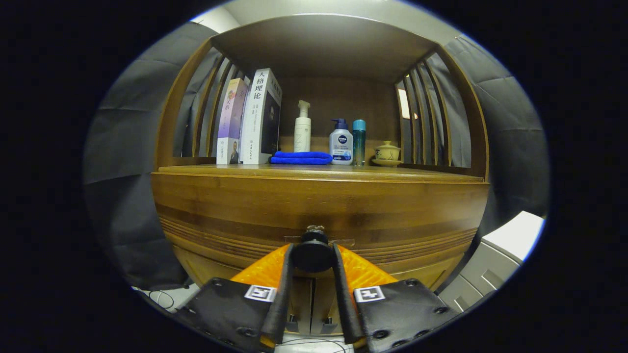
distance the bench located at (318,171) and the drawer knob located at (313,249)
88 millimetres

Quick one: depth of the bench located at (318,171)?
165 millimetres

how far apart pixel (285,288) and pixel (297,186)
106 millimetres

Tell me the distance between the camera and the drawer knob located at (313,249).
123 millimetres

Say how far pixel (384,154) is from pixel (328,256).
382 millimetres

